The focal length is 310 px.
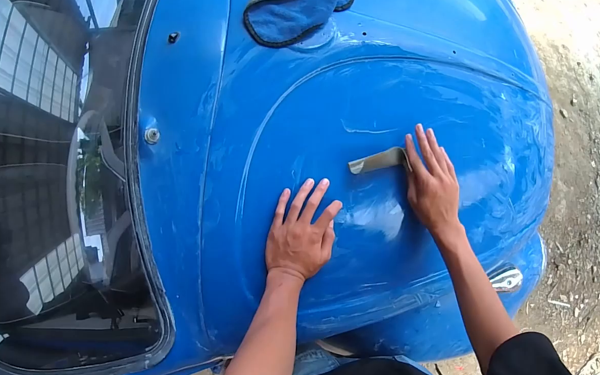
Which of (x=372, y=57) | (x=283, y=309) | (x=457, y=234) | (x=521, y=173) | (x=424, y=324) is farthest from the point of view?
(x=424, y=324)

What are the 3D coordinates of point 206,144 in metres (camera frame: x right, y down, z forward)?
(-0.143, -0.067, 0.462)

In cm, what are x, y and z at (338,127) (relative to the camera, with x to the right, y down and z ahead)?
(5.8, -9.5, 48.5)

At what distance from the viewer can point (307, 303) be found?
504 millimetres

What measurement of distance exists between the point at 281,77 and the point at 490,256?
0.554 m

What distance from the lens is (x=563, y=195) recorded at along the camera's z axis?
4.348ft

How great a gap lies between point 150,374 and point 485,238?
68.3 centimetres

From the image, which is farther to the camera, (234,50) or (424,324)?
(424,324)

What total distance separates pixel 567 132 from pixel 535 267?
1225mm

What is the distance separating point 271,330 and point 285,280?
111 mm

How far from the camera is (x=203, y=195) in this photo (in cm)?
46.5

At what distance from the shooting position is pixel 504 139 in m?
0.551

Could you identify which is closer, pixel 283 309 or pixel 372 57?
pixel 283 309

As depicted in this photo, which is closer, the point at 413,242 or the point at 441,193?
the point at 441,193

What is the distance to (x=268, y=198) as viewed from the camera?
1.564ft

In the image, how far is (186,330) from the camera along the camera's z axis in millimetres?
474

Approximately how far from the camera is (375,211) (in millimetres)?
501

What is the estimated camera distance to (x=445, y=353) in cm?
69.0

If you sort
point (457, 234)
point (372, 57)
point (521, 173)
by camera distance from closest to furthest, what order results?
point (457, 234), point (372, 57), point (521, 173)

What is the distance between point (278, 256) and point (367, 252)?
0.508ft

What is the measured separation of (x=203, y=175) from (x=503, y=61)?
0.650m

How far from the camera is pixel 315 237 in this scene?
1.497ft

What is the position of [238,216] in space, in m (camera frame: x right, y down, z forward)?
(-0.094, 0.043, 0.473)
